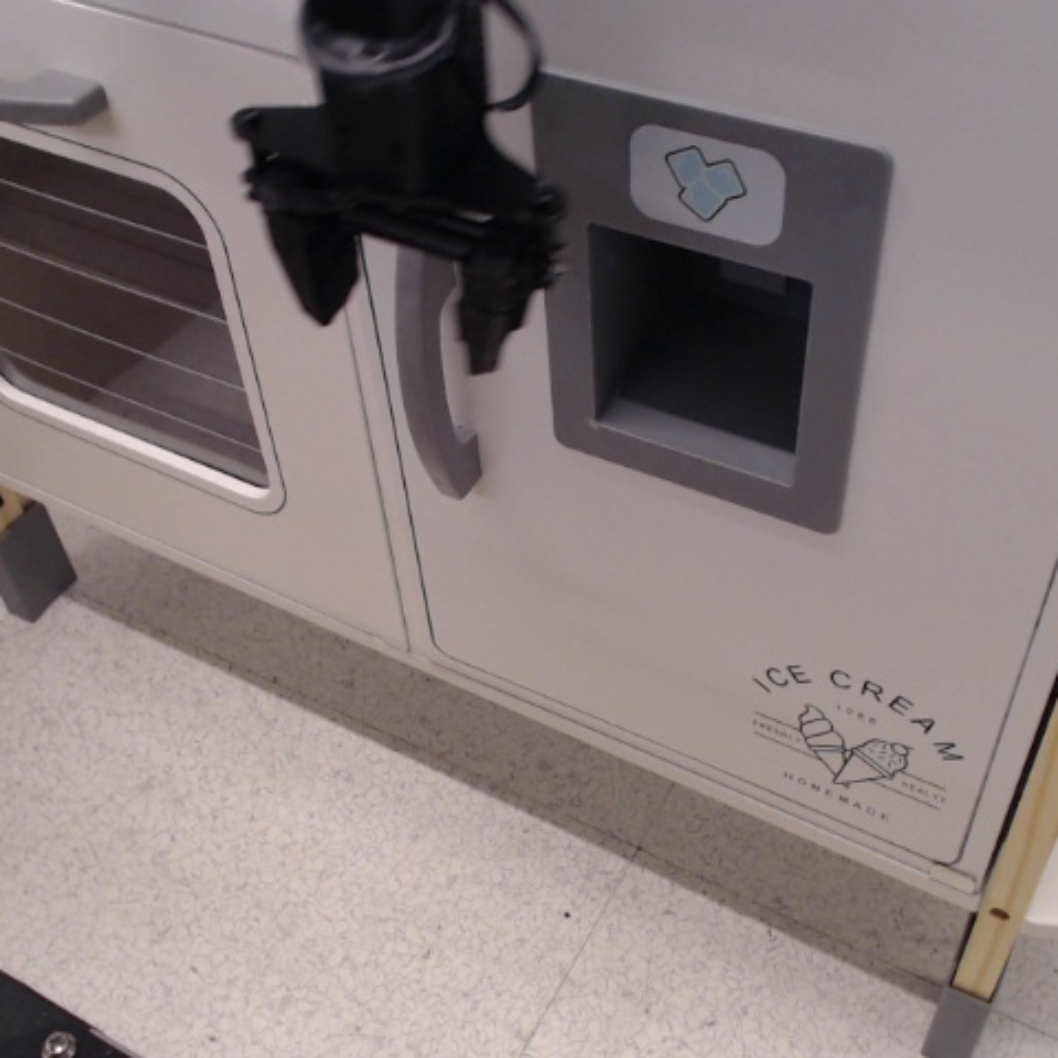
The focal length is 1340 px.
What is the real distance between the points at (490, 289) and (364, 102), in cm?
6.3
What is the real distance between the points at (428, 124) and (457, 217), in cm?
4.0
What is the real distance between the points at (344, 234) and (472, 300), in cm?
6.1
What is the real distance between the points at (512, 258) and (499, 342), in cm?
3.4
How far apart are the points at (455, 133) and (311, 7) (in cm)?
5.9
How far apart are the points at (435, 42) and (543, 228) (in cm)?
5.7
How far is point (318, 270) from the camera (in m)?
0.418
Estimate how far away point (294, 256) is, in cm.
41.1
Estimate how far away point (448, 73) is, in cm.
36.1
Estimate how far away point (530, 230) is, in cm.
38.7
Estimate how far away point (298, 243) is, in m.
0.404
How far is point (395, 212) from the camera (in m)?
0.396
